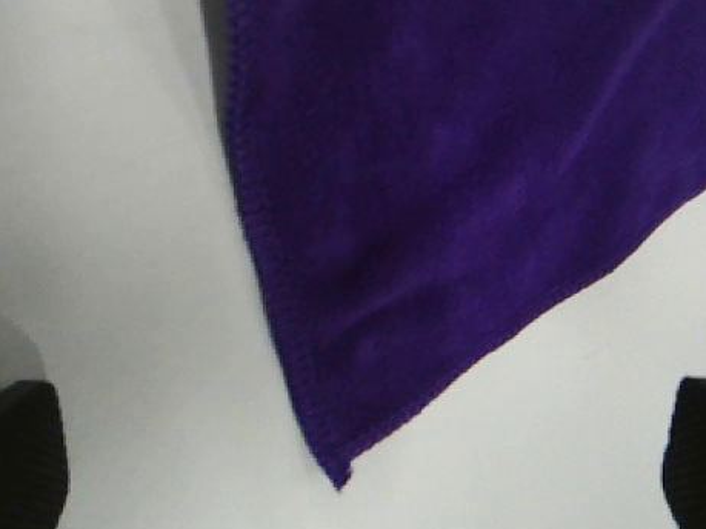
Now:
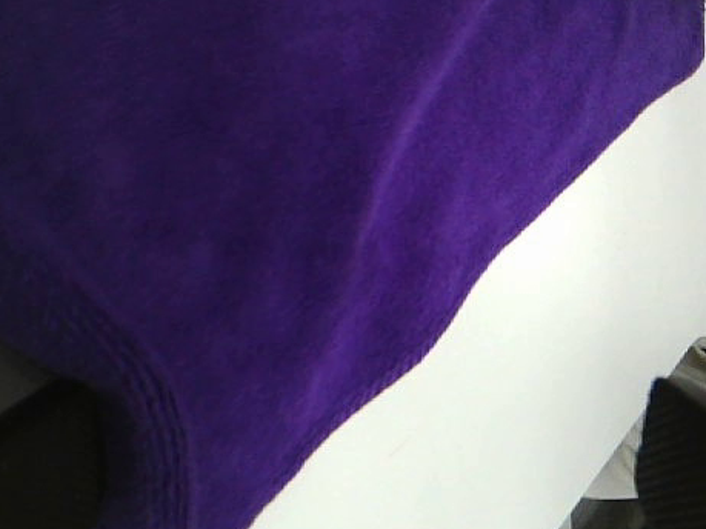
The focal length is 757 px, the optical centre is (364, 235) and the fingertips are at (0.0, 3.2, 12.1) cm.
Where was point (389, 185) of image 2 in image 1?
[599, 118]
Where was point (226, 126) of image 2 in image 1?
[493, 41]
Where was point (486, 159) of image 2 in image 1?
[678, 116]
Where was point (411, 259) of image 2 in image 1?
[611, 185]
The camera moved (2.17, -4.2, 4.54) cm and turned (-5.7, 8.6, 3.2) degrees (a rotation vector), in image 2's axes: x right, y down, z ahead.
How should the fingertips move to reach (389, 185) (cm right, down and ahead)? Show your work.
Match in image 1: (599, 118)
Lens distortion: small
Without the rotation = (599, 118) rotated by (5.7, -8.6, -3.2) degrees = (474, 35)
Shift in y = 35 - 185 = -150 px
Pixels from centre = 35 - 235 = -200 px
Depth = (focal length × move down - pixels from centre × move ahead) / shift = (757 × (-4.2) - (-200) × 4.54) / (-150) = (-3179.4 - (-908)) / (-150) = -2271.4 / (-150) = 15.1 cm
Right of the camera = (x - centre x) × depth / focal length = (389 - 364) × 15.1 / 757 = 0.5 cm
Down from the camera = (y - centre y) × depth / focal length = (185 - 235) × 15.1 / 757 = -1.0 cm
Offset = (right, down, depth) - fingertips = (0.5, -1.0, 15.1) - (0.0, 3.2, 12.1) = (0.5, -4.2, 3.0) cm
Between the fingers? no
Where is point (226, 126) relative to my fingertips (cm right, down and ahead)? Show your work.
Match in image 1: (493, 41)
Lens distortion: small
Without the rotation = (493, 41) rotated by (5.7, -8.6, -3.2) degrees = (367, -42)
Shift in y = -42 - 126 = -168 px
Pixels from centre = -42 - 235 = -277 px
Depth = (focal length × move down - pixels from centre × move ahead) / shift = (757 × (-4.2) - (-277) × 4.54) / (-168) = (-3179.4 - (-1257.58)) / (-168) = -1921.82 / (-168) = 11.4 cm
Right of the camera = (x - centre x) × depth / focal length = (226 - 364) × 11.4 / 757 = -2.1 cm
Down from the camera = (y - centre y) × depth / focal length = (126 - 235) × 11.4 / 757 = -1.6 cm
Offset = (right, down, depth) - fingertips = (-2.1, -1.6, 11.4) - (0.0, 3.2, 12.1) = (-2.1, -4.8, -0.7) cm
Between the fingers? no
